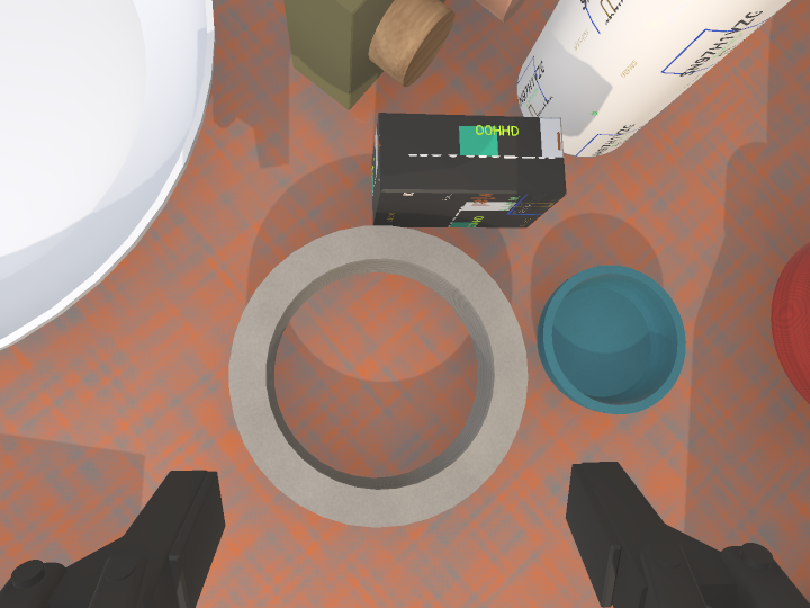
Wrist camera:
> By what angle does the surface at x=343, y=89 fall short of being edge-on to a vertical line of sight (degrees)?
0°
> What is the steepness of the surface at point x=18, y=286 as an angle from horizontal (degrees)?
28°
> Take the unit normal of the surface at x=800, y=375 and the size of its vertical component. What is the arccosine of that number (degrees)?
82°
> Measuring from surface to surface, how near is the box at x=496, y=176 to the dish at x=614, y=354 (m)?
0.025 m
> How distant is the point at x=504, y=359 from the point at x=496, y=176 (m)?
0.061 m
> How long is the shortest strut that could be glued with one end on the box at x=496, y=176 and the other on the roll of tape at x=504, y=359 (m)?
0.006 m
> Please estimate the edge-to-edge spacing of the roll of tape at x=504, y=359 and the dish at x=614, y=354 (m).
0.009 m
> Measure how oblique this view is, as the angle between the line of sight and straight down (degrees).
11°
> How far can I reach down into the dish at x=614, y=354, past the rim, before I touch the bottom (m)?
0.013 m
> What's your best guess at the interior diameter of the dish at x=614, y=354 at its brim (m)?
0.048 m
